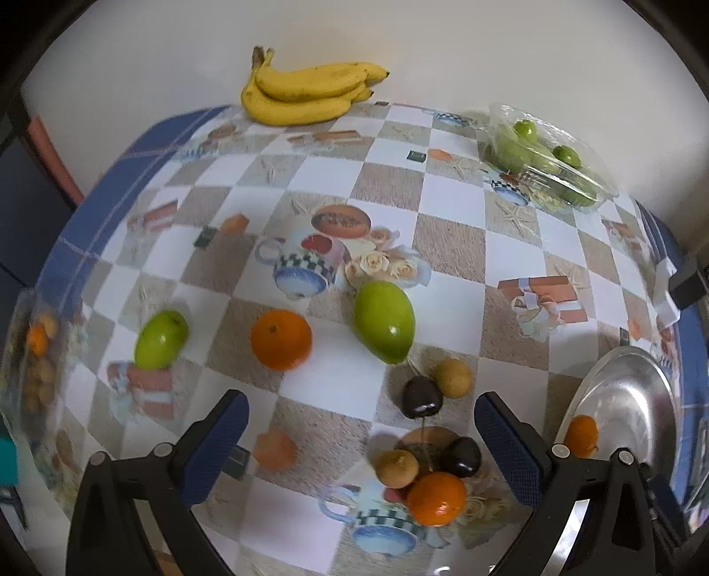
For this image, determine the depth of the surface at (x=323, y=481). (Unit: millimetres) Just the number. 150
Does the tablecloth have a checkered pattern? Yes, it does
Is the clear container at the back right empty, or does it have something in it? It has green fruits in it
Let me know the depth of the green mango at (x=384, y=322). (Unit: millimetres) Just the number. 160
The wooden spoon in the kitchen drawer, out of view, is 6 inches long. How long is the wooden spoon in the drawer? The wooden spoon in the drawer is 6 inches long.
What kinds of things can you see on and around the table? Bananas, green, orange, tan and dark fruits, clear plastic containers, a metal bowl
